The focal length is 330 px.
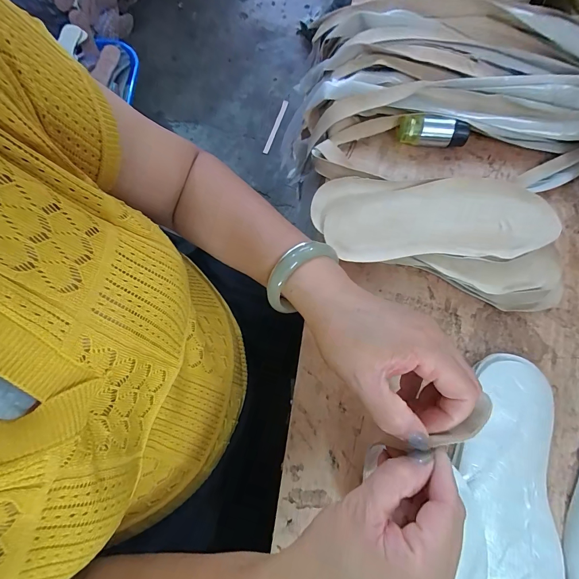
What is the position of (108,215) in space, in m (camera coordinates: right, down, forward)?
(-0.115, -0.047, 0.208)

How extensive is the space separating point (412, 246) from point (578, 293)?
0.642 ft

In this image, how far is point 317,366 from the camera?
33.9cm

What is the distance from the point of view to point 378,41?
0.413 m

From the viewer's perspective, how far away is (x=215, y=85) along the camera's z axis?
140.2 centimetres

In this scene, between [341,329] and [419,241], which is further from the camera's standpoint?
[419,241]

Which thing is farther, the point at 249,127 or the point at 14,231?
the point at 249,127

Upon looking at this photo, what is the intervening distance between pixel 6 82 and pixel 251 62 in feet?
5.152

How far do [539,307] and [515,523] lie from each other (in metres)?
0.206

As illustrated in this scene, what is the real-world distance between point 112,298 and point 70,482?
10.5 cm

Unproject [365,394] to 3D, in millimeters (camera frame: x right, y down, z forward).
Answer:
(48, 67, 209)

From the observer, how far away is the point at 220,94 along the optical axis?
137.9cm

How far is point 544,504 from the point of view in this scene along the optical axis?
29.6cm

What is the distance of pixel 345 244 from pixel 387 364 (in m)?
0.168

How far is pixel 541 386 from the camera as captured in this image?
31.8cm

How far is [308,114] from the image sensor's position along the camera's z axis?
1.498 feet

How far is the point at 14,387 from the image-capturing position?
0.574 ft

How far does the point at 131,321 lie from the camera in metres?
0.214

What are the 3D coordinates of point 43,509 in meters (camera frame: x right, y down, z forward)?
(-0.130, 0.117, 0.174)

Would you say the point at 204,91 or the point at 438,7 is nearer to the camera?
the point at 438,7

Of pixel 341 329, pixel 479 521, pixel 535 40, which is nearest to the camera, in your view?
pixel 341 329

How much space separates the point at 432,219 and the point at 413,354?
0.670ft

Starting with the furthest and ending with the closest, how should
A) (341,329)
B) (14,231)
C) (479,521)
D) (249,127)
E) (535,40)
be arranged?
(249,127)
(535,40)
(479,521)
(341,329)
(14,231)
